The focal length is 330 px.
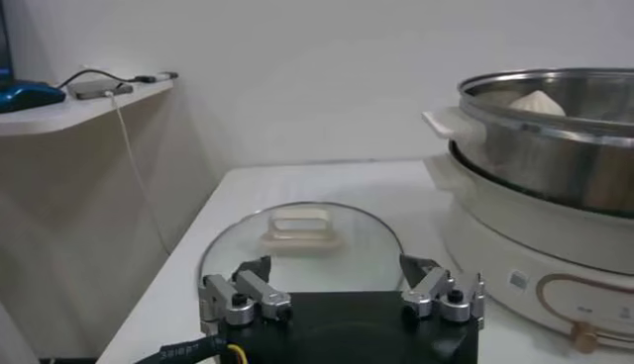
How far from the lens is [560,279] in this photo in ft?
0.958

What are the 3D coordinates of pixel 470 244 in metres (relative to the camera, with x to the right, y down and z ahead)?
(0.175, 0.066, 0.372)

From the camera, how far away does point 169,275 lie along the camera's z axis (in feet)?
1.441

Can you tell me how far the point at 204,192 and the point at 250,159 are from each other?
0.154 meters

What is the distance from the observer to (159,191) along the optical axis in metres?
0.830

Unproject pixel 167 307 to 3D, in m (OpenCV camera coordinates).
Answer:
(-0.178, 0.143, 0.387)

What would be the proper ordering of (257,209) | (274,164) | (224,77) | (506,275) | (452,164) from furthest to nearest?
(274,164) > (224,77) > (257,209) > (452,164) > (506,275)

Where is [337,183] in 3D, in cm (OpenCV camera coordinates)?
(4.1, -0.8, 66.7)

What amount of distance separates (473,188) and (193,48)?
24.22 inches

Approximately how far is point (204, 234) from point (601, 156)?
49.6 cm

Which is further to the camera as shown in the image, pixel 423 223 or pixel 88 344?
pixel 88 344

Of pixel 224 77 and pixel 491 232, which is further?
pixel 224 77

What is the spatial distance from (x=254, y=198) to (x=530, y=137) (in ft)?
1.557

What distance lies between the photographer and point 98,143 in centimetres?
78.1

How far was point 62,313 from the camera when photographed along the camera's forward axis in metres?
1.044

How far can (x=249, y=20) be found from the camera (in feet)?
2.134

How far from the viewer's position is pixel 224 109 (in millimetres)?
731

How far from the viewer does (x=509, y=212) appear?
307 mm

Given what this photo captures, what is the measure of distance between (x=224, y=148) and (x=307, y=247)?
40.1cm

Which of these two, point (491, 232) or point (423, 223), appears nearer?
point (491, 232)

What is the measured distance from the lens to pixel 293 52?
67.2 centimetres

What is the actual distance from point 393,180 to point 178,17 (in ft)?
1.793

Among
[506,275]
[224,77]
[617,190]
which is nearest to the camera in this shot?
[617,190]
